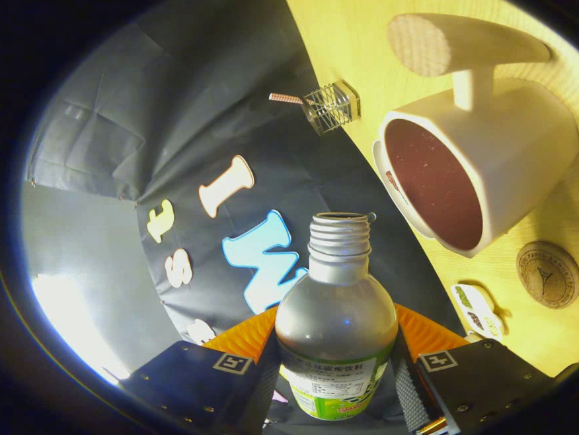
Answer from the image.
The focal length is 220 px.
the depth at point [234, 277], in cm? about 77.3cm
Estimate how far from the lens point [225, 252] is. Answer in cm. about 80.4cm
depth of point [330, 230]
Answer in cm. about 9.1cm
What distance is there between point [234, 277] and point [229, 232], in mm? about 193mm
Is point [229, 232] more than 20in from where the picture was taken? yes
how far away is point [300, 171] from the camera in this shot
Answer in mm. about 719mm
